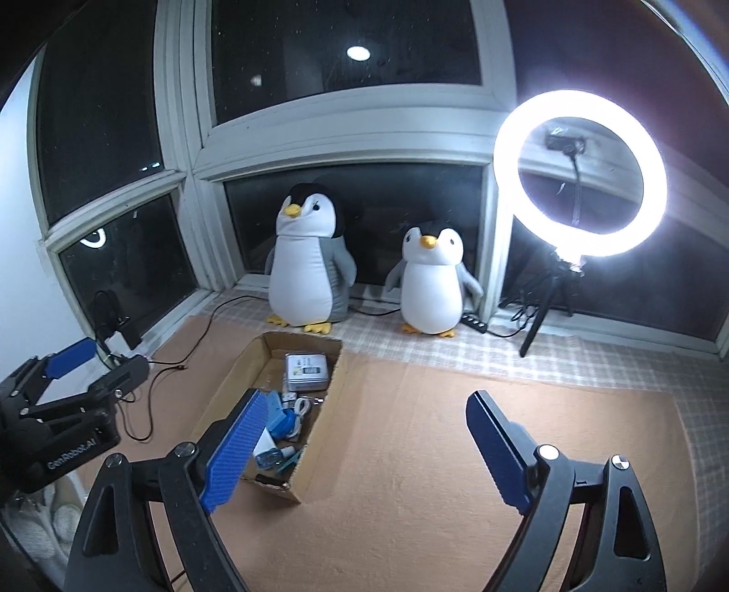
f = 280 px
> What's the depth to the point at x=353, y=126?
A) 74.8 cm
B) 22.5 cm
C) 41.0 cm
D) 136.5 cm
C)
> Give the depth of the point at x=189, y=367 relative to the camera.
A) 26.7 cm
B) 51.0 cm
B)
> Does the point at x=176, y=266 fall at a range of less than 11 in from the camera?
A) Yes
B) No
B)
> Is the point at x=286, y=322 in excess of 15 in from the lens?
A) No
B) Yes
B)
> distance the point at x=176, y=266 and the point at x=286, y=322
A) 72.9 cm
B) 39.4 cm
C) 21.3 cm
B)
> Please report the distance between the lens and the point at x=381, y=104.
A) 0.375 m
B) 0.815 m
A)
